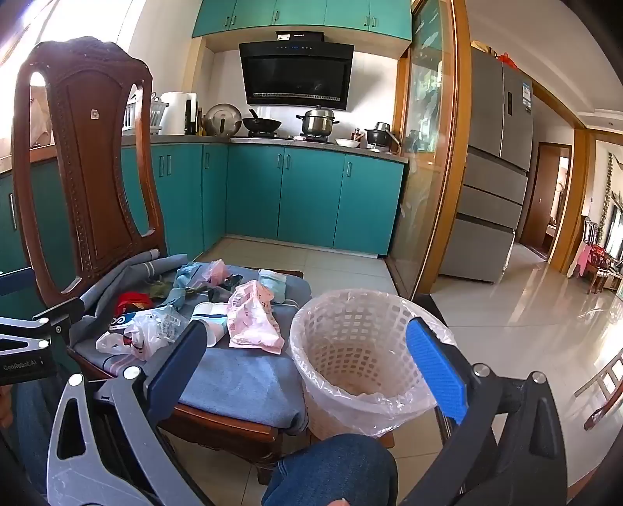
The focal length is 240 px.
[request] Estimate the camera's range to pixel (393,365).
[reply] 0.47 m
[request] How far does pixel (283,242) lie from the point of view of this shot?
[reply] 1.85 m
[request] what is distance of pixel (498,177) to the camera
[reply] 1.28 m
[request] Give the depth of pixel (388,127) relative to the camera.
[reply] 1.74 m
